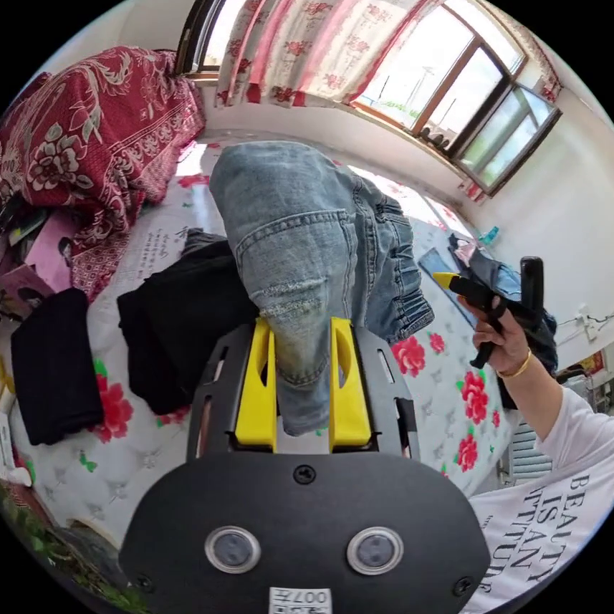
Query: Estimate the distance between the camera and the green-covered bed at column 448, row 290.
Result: I can't find the green-covered bed in this picture.
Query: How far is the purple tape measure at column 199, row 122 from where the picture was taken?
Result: There isn't a purple tape measure in this view.
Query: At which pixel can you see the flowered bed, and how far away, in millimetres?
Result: column 458, row 370, 600mm
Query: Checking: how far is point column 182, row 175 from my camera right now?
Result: around 668mm
